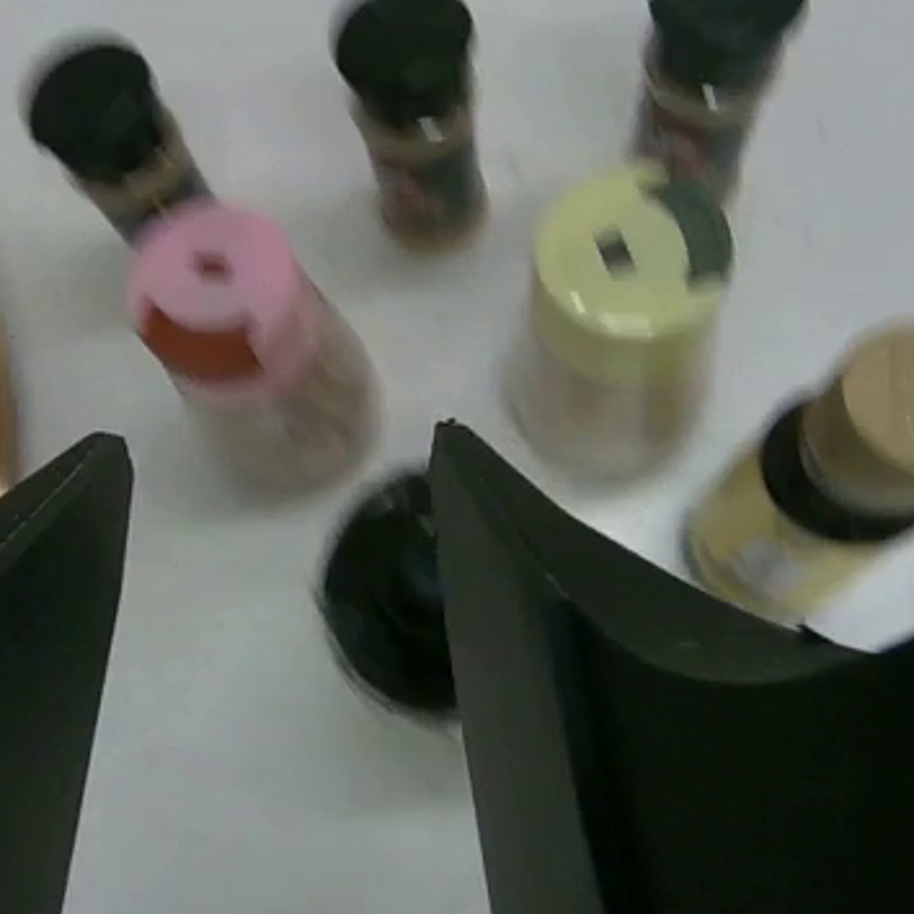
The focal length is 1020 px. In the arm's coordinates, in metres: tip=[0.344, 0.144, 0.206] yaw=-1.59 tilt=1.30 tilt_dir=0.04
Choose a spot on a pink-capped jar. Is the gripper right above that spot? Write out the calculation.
Pink-capped jar: at (269, 370)
Where the gripper would land: (364, 557)
Error right in the image: about -0.028 m
Error up in the image: about 0.055 m
Image right, in the arm's axes = (cos(yaw), sin(yaw)) = (cos(-1.59), sin(-1.59)) = (-0.019, -1.000)
Image up, in the arm's axes = (-sin(yaw), cos(yaw)) = (1.000, -0.019)
Move = error right * image right + error up * image up = -0.028 * (-0.019, -1.000) + 0.055 * (1.000, -0.019) = (0.056, 0.027) m
Goal = tip + move = (0.344, 0.144) + (0.056, 0.027) = (0.400, 0.171) m
Distance to move = sqrt(0.056^2 + 0.027^2) = 0.062 m
Lined up (within 0.02 m)? 0.062 >= 0.02, so no
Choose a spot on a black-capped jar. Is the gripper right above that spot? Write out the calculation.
Black-capped jar: at (406, 29)
Where the gripper would land: (364, 557)
Error right in the image: about 0.014 m
Error up in the image: about 0.149 m
Image right, in the arm's axes = (cos(yaw), sin(yaw)) = (cos(-1.59), sin(-1.59)) = (-0.019, -1.000)
Image up, in the arm's axes = (-sin(yaw), cos(yaw)) = (1.000, -0.019)
Move = error right * image right + error up * image up = 0.014 * (-0.019, -1.000) + 0.149 * (1.000, -0.019) = (0.149, -0.017) m
Goal = tip + move = (0.344, 0.144) + (0.149, -0.017) = (0.493, 0.127) m
Distance to move = sqrt(0.149^2 + (-0.017)^2) = 0.150 m
Lined up (within 0.02 m)? 0.150 >= 0.02, so no
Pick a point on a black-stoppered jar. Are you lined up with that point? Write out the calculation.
Black-stoppered jar: at (96, 117)
Where the gripper would land: (364, 557)
Error right in the image: about -0.078 m
Error up in the image: about 0.133 m
Image right, in the arm's axes = (cos(yaw), sin(yaw)) = (cos(-1.59), sin(-1.59)) = (-0.019, -1.000)
Image up, in the arm's axes = (-sin(yaw), cos(yaw)) = (1.000, -0.019)
Move = error right * image right + error up * image up = -0.078 * (-0.019, -1.000) + 0.133 * (1.000, -0.019) = (0.134, 0.075) m
Goal = tip + move = (0.344, 0.144) + (0.134, 0.075) = (0.478, 0.219) m
Distance to move = sqrt(0.134^2 + 0.075^2) = 0.154 m
Lined up (within 0.02 m)? 0.154 >= 0.02, so no
